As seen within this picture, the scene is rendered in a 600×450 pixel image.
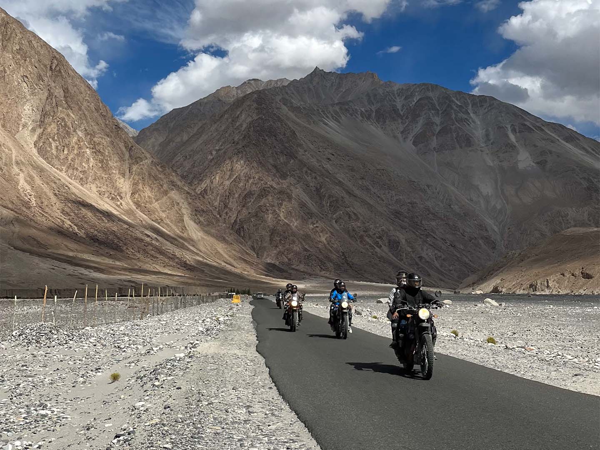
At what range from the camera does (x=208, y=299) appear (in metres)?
62.4

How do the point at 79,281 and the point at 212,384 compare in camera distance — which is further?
the point at 79,281

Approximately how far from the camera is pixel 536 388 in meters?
9.92

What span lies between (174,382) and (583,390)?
7610mm

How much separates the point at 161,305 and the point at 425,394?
4404cm

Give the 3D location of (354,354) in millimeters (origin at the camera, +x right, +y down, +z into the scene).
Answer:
(1390, 3319, 14680)

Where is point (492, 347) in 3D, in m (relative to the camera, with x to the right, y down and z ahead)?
(6.05, 3.85, 18.08)

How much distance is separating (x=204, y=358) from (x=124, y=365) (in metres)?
2.66

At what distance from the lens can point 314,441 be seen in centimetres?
712

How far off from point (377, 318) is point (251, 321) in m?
10.3

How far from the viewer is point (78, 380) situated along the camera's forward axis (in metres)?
13.6

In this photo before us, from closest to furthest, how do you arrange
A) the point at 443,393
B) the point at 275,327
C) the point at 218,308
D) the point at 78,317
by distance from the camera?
the point at 443,393 → the point at 275,327 → the point at 78,317 → the point at 218,308

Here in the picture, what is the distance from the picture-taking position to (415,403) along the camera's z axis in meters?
8.66

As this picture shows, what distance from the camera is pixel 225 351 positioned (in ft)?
53.8

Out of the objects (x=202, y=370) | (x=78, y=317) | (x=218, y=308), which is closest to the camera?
(x=202, y=370)

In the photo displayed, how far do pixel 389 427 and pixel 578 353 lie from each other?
40.8 ft

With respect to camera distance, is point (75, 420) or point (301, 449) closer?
point (301, 449)

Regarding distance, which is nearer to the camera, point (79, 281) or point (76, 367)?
point (76, 367)

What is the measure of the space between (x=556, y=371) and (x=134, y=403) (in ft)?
29.1

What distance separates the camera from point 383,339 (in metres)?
19.5

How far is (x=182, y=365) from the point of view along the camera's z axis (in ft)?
44.3

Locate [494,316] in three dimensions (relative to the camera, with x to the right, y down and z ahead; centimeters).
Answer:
(1305, 616, 3847)

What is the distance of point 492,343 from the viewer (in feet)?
63.5
